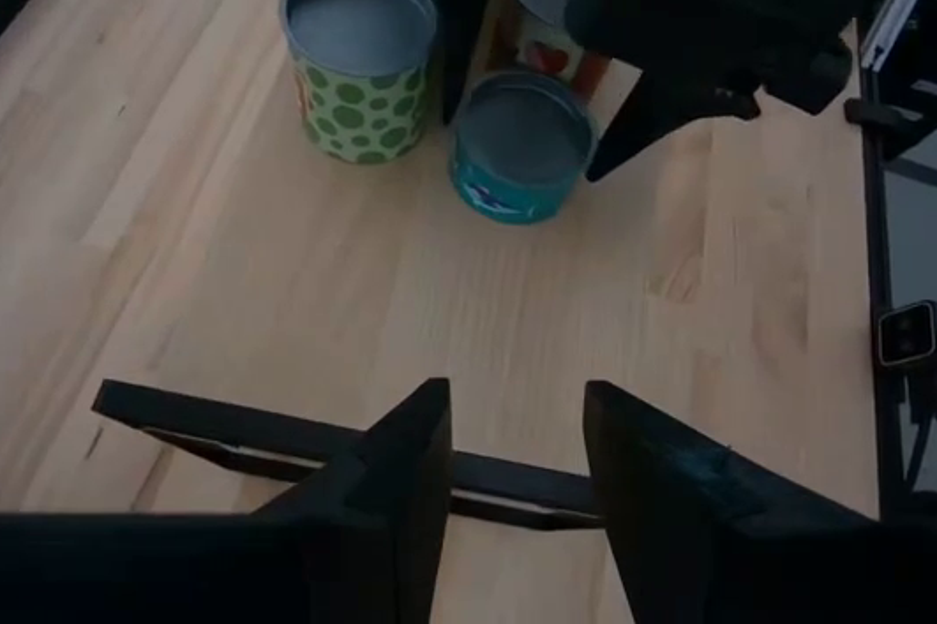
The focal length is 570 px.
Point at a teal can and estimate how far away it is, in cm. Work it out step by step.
Position in the image: (524, 148)
Endpoints: (485, 214), (552, 80)
Span in the image = √((552 − 485)² + (214 − 80)²) = 150 px
Physical span ≈ 7.0 cm
Depth = focal length × physical span / span in the image = 570 × 7.0 / 150 = 26.6 cm
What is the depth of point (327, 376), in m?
0.232
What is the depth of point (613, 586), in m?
0.360
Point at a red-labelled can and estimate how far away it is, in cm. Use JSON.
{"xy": [532, 43], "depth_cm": 25.8}
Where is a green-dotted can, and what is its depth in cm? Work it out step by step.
Position in the image: (359, 30)
Endpoints: (297, 76), (426, 76)
Span in the image = 426 − 297 = 129 px
Physical span ≈ 5.3 cm
Depth = focal length × physical span / span in the image = 570 × 5.3 / 129 = 23.4 cm
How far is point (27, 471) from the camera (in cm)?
33.0
